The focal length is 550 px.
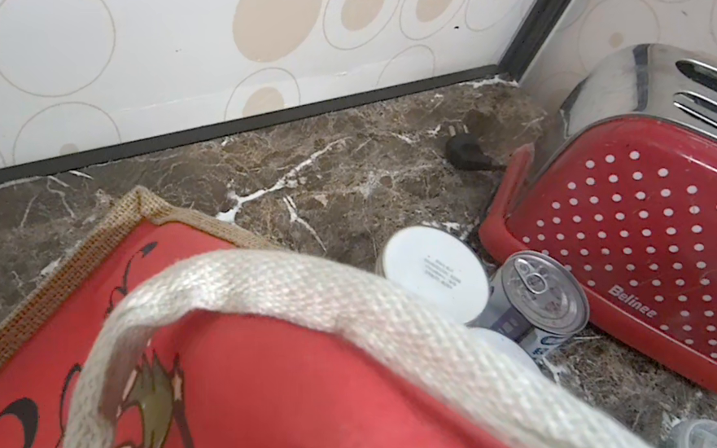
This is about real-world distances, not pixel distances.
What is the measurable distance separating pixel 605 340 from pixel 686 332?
67mm

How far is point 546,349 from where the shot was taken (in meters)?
0.463

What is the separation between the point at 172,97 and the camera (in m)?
0.556

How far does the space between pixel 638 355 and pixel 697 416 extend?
0.220ft

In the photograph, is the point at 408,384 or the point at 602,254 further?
the point at 602,254

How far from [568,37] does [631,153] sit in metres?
0.414

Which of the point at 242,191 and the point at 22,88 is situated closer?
the point at 22,88

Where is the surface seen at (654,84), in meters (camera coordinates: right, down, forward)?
(0.245, -0.110, 0.507)

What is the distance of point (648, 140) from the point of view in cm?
46.7

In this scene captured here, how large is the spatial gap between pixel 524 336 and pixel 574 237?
0.394 feet

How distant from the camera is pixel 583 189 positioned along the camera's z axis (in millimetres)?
504

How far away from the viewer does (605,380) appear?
546mm

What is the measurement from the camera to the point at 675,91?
500 mm

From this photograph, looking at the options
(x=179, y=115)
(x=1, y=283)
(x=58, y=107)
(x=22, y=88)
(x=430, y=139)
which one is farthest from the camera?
(x=430, y=139)

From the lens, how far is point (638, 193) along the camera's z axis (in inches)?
19.15

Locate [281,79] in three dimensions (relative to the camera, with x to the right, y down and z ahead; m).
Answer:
(-0.093, -0.157, 0.637)

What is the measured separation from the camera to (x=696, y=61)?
0.548 meters

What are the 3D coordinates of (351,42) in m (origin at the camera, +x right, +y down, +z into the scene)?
(-0.014, -0.201, 0.664)

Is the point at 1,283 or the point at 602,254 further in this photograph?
the point at 602,254

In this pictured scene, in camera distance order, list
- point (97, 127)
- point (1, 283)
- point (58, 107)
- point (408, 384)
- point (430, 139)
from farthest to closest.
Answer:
point (430, 139) > point (97, 127) > point (58, 107) > point (1, 283) > point (408, 384)

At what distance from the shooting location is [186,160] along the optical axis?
0.535 metres

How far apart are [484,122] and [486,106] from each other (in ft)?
0.122

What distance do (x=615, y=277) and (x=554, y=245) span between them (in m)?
0.057
